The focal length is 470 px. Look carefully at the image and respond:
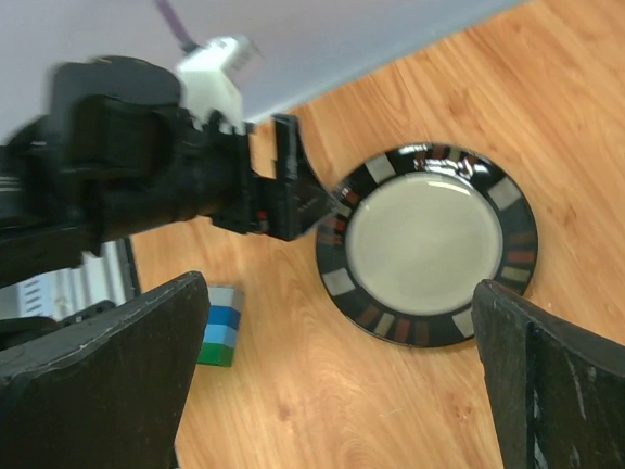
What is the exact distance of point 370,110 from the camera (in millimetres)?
577

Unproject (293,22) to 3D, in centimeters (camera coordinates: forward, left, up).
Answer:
(56.7, 2.2, 25.9)

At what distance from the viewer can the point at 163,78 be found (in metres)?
0.29

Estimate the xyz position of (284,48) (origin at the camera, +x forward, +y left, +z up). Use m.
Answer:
(0.595, 0.034, 0.237)

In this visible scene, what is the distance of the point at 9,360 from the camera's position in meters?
0.09

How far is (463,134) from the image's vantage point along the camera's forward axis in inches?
20.84

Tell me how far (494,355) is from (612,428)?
5.7cm

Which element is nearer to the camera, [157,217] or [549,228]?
[157,217]

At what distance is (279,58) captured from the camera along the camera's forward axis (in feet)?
1.99

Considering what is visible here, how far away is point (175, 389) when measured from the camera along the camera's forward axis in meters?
0.13

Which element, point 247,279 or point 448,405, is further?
point 247,279

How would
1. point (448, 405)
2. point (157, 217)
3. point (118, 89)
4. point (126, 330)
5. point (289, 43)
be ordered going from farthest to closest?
1. point (289, 43)
2. point (448, 405)
3. point (157, 217)
4. point (118, 89)
5. point (126, 330)

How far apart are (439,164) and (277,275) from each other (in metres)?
0.22

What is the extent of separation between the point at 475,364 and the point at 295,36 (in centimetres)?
43.8

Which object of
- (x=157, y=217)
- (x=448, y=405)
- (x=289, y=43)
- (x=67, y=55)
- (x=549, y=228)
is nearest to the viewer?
(x=157, y=217)

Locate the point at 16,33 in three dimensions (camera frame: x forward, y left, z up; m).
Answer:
(0.487, 0.293, 0.201)

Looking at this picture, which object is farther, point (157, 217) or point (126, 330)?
point (157, 217)

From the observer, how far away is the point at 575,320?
1.381ft

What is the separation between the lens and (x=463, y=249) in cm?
46.6

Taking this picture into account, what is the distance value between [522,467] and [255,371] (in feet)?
1.35

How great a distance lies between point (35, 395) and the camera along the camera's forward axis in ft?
0.25

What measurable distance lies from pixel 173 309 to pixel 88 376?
3.8 cm

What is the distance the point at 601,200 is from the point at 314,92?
373mm
